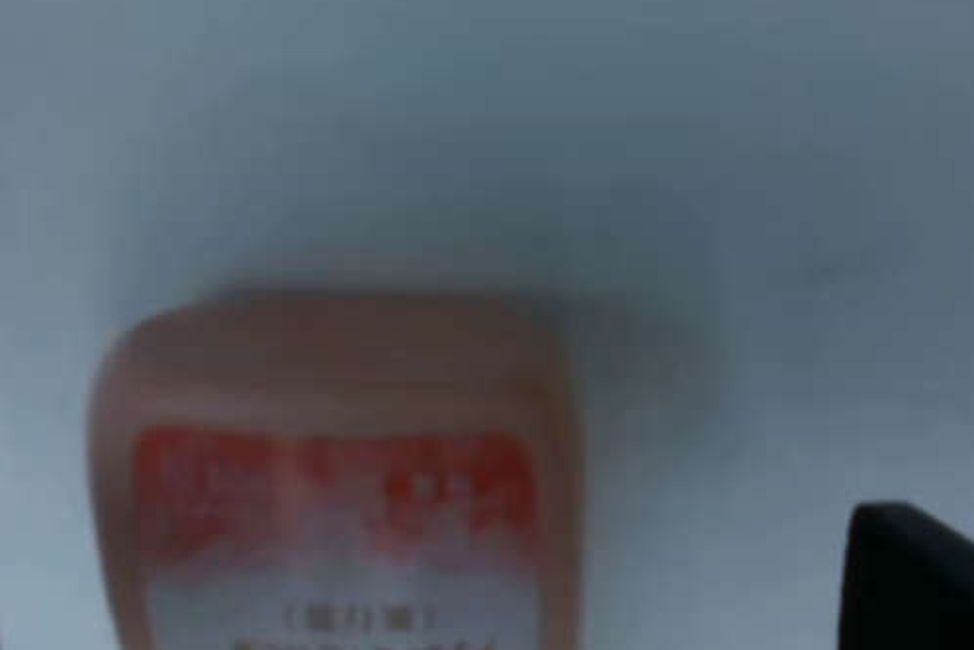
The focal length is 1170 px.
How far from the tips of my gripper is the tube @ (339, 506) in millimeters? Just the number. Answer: 12
